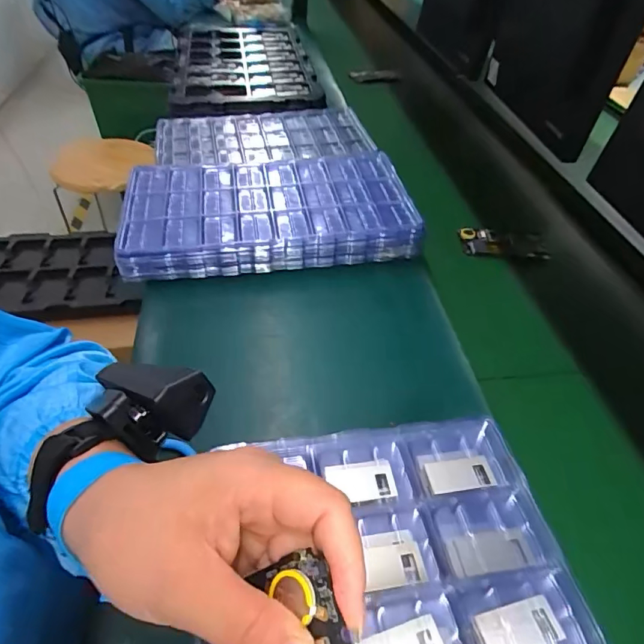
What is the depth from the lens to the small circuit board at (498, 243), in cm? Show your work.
Edge pixels: (459, 240), (545, 247)
Actual span parallel to the image plane ≈ 12.8 cm
Span in the image = √((545 − 459)² + (247 − 240)²) = 86 px
Focal length ≈ 460 px
Depth = focal length × actual span / span in the image = 460 × 12.8 / 86 = 68.5 cm
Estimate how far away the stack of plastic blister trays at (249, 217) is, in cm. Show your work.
Edge pixels: (115, 239), (422, 219)
Actual span parallel to the image plane ≈ 43.9 cm
Span in the image = √((422 − 115)² + (239 − 219)²) = 308 px
Depth = focal length × actual span / span in the image = 460 × 43.9 / 308 = 65.6 cm
